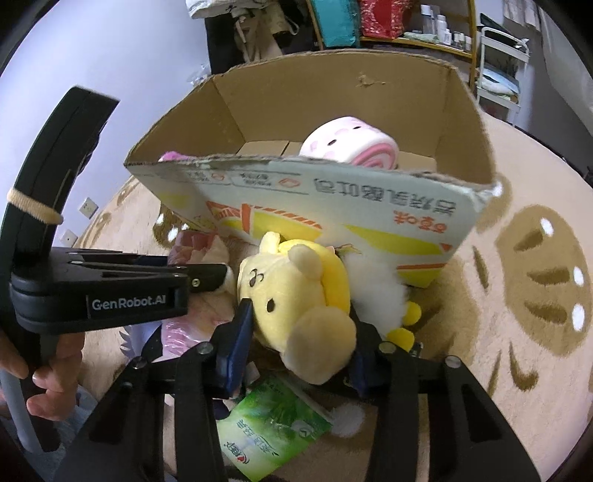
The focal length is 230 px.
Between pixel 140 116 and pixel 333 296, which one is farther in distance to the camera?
pixel 140 116

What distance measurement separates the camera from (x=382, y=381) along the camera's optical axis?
0.202 feet

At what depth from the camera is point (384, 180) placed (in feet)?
0.238

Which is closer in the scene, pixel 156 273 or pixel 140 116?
pixel 156 273

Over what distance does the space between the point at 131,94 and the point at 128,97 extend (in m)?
0.021

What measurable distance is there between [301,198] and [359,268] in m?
0.049

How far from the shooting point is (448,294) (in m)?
0.138

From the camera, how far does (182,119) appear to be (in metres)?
0.184

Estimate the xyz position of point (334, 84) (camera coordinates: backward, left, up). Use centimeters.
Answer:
(-16.7, -3.5, 14.5)

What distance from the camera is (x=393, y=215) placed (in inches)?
3.45

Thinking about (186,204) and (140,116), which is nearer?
(186,204)

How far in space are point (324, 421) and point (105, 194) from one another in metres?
1.308

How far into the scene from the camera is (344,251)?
0.137m

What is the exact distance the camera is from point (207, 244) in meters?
0.175

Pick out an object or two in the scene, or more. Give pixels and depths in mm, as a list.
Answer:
- green packet (270, 426): 106 mm
- yellow bear plush (296, 292): 99 mm
- white fluffy toy (374, 285): 110 mm
- open cardboard box (370, 207): 89 mm
- white-pink roll plush (352, 142): 154 mm

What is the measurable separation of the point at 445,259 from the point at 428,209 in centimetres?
4.4

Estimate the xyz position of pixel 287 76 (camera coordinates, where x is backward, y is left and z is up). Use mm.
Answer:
(-174, 8, 161)

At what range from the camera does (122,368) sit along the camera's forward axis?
0.556 ft
